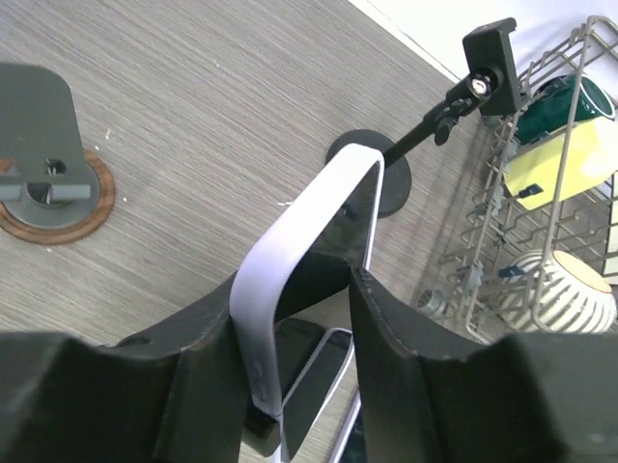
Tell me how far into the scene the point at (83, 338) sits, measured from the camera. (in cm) Around 29.9 centimeters.
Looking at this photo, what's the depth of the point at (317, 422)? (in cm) Looks like 35.2 centimeters.
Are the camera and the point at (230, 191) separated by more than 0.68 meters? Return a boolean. False
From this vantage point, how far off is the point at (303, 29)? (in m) 0.482 meters, roughly.
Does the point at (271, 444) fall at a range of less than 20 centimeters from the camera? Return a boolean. True
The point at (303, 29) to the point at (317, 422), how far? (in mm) roughly 458 millimeters
